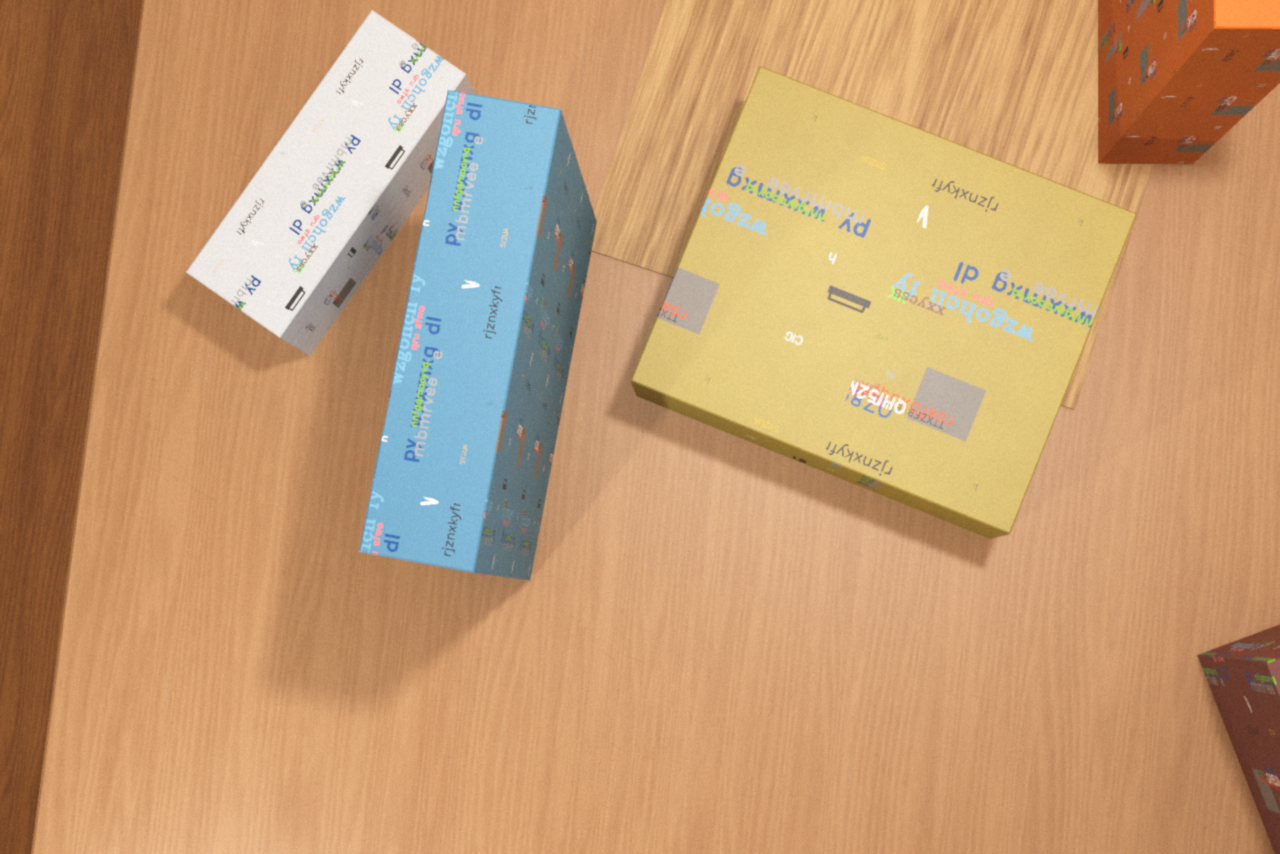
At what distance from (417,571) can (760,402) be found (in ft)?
0.758

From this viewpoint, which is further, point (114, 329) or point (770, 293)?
point (114, 329)

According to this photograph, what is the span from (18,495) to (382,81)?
3.517 feet

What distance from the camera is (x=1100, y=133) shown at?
4.065ft

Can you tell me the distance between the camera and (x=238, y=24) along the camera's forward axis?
127.4 cm

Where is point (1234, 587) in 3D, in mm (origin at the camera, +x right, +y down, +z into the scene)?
(335, 90, 1227)

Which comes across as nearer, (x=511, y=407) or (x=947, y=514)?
(x=511, y=407)

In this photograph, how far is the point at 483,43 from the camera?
1.268m

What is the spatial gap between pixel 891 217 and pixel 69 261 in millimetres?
1189

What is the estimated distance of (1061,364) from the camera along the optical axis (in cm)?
115.2

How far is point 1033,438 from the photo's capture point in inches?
45.26

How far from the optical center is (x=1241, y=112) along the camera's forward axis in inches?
43.83

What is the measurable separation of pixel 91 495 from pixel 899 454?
18.32 inches

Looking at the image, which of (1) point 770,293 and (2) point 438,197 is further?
(1) point 770,293

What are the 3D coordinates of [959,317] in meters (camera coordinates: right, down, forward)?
(0.170, -0.058, 1.156)

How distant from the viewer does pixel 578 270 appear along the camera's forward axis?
1.192 m

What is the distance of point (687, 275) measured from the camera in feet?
3.817

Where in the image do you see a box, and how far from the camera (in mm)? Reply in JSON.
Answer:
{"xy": [333, 186], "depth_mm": 1174}
